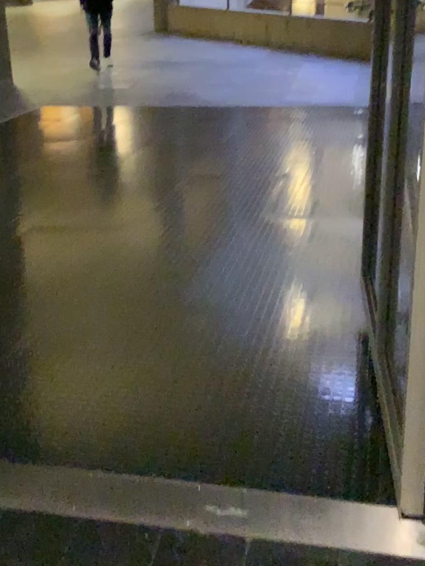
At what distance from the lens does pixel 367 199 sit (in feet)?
8.14

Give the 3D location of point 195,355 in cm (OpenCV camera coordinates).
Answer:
(-6, 24, 285)

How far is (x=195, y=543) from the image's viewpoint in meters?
1.94

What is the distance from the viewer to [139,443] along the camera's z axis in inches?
92.3

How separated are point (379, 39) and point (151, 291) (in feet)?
4.68

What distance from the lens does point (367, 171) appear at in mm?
2450

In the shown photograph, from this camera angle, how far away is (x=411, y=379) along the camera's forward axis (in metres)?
1.88

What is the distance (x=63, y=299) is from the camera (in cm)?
329

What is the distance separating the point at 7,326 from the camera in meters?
3.08

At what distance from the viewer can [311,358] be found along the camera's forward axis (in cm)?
281

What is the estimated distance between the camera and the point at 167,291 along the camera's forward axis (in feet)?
10.9

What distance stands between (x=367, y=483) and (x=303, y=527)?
25 cm

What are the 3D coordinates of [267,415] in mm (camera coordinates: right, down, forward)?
(157, 381, 2486)

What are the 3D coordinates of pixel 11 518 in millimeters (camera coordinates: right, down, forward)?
(-477, 560, 2011)
